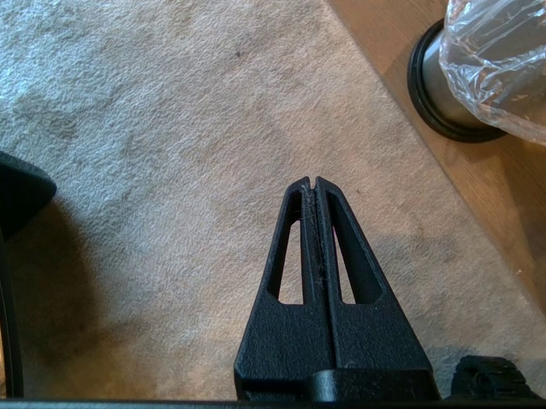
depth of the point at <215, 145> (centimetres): 66.2
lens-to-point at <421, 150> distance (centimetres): 65.9
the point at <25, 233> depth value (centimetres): 66.0
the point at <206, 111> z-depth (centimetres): 66.4
